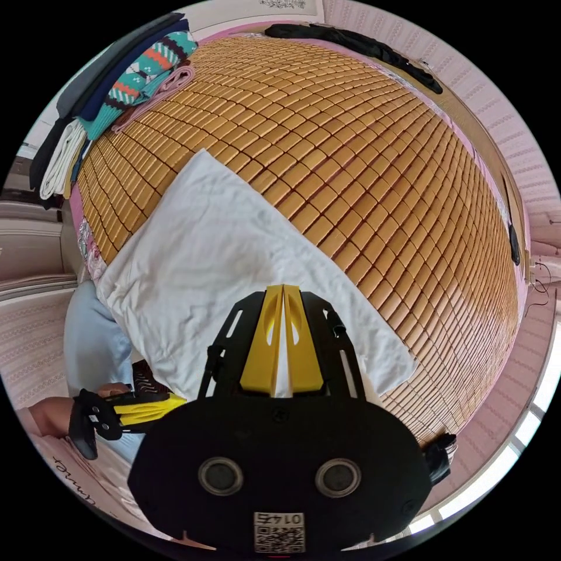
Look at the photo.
Q1. Is the spot at pixel x=224, y=279 nearer than 40 centimetres to the camera or not? Write 1 for yes and 0 for no.
A1. 1

Q2. What is the depth value of the spot at pixel x=343, y=333?
A2. 8 centimetres.

Q3. How far back from the lens is the spot at pixel x=171, y=235?
A3. 16 centimetres or so.

Q4. dist the spot at pixel x=165, y=230 to the spot at pixel x=224, y=279?
A4. Approximately 10 centimetres.

Q5. What's the distance between the spot at pixel x=363, y=328 and the spot at pixel x=343, y=333?
A5. My estimate is 12 centimetres.

Q6. How far is the spot at pixel x=165, y=230 from where the picture was taken?
A6. The depth is 16 centimetres.

Q7. In this picture, how far from the camera is the spot at pixel x=153, y=214?
A7. I'd say 16 centimetres.

